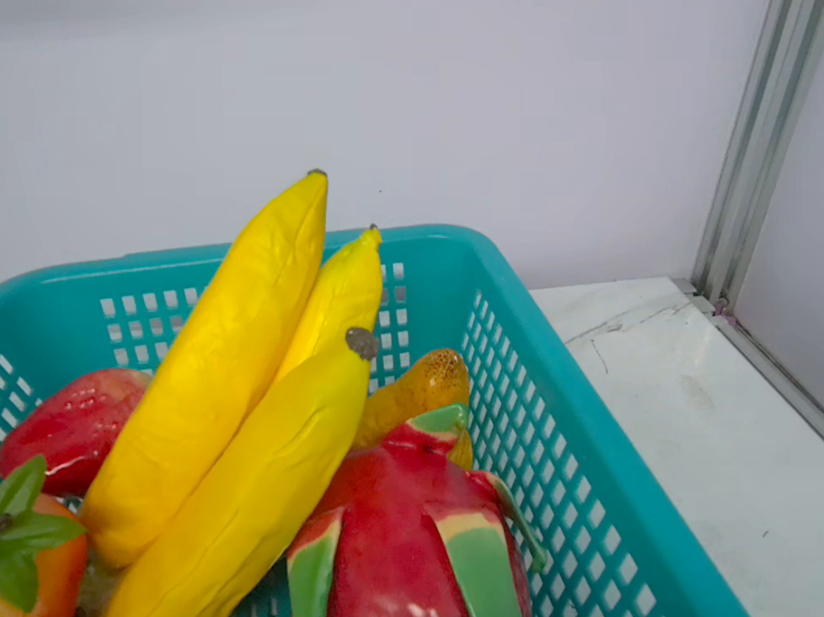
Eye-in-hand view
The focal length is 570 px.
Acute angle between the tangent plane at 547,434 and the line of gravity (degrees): 15
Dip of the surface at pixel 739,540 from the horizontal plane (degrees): 0
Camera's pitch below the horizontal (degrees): 34
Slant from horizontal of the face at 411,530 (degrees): 13
